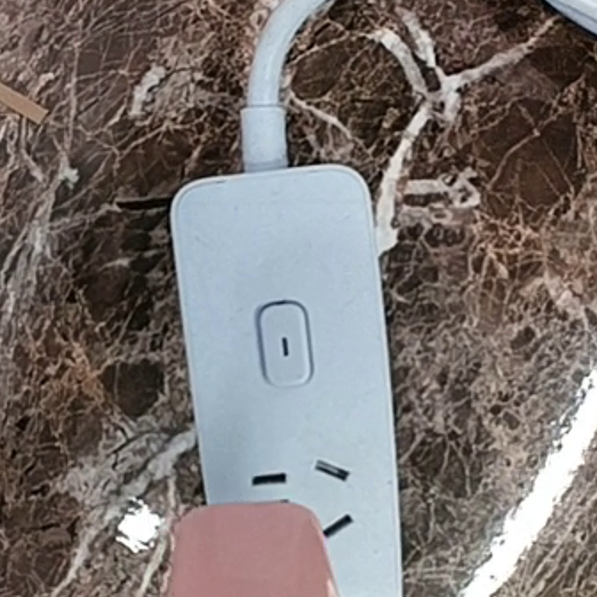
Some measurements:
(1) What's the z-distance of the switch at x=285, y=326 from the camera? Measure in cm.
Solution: Depth: 13.0 cm.
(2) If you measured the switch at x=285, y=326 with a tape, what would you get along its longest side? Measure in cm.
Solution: 1.8 cm, roughly.
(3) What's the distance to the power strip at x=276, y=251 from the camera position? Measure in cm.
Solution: 12.8 cm, roughly.
